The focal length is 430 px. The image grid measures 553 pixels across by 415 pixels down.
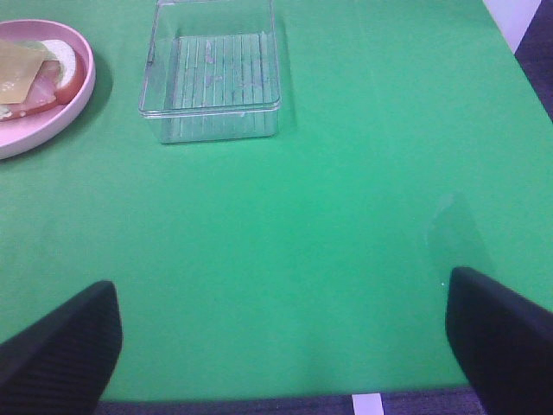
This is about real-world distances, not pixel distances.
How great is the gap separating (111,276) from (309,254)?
0.164m

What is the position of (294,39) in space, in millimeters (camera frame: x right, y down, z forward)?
(21, -184, 523)

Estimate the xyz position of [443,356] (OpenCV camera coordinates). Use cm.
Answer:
(12.1, 11.9, 31.7)

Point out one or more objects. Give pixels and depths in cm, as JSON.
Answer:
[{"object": "tray", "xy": [212, 120], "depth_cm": 41.2}, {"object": "plate", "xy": [53, 117], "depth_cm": 45.0}]

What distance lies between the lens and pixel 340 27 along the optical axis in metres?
0.534

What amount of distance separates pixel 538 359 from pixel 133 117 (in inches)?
17.12

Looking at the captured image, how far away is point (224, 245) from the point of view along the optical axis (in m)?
0.370

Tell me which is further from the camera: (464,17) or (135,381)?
(464,17)

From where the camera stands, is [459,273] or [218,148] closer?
[459,273]

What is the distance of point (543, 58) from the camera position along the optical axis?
5.223ft

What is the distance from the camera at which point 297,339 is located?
0.325 metres

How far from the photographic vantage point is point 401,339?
324 millimetres

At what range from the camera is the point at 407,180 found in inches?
15.94

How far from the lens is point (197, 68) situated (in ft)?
1.622

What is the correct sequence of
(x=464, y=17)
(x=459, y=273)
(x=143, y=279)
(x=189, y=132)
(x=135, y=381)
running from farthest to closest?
(x=464, y=17) → (x=189, y=132) → (x=143, y=279) → (x=135, y=381) → (x=459, y=273)

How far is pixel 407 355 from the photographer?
1.041ft

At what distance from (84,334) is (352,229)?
0.298 metres

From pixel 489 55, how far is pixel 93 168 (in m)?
0.448
